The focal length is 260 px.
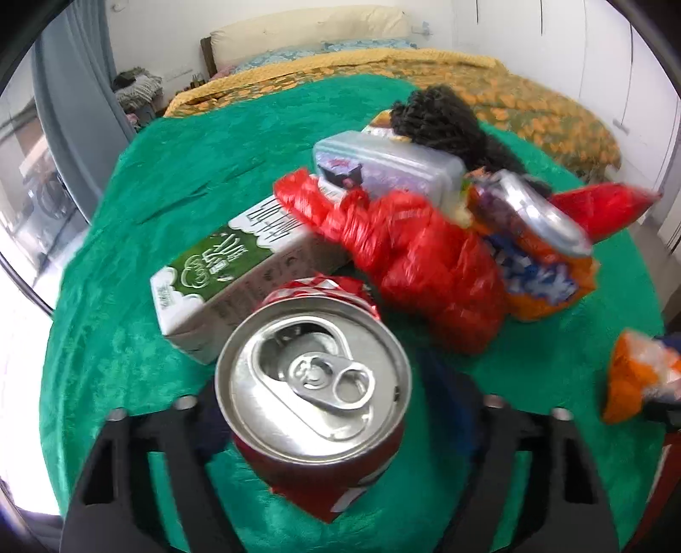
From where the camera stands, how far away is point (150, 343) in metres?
0.142

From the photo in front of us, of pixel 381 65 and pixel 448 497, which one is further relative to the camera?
pixel 381 65

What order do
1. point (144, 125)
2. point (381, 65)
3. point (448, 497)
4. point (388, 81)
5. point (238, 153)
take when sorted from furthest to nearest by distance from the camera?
point (144, 125), point (381, 65), point (388, 81), point (238, 153), point (448, 497)

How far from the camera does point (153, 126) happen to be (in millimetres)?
423

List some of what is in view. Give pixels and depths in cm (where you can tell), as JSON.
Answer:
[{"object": "crushed red soda can", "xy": [315, 391], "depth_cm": 6.9}, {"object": "red plastic bag", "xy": [408, 255], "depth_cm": 10.4}, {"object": "clear plastic box", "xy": [383, 166]}, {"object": "green milk carton", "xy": [230, 272], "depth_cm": 11.8}]

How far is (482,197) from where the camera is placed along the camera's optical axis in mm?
101

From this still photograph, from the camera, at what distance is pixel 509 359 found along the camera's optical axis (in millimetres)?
112

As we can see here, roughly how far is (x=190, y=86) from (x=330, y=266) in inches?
99.07

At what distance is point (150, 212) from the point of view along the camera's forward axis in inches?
9.69

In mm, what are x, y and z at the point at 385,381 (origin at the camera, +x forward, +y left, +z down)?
(74, -14, 28)

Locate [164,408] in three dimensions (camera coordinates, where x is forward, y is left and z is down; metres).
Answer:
(0.115, 0.102, 0.071)

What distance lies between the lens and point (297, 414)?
67 millimetres

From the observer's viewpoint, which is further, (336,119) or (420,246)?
(336,119)

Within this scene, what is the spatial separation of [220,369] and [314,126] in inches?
14.22

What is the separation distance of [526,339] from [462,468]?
78 mm

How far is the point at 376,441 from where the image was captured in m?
0.061

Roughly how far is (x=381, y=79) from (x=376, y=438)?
0.699 m

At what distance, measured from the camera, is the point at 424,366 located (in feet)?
0.333
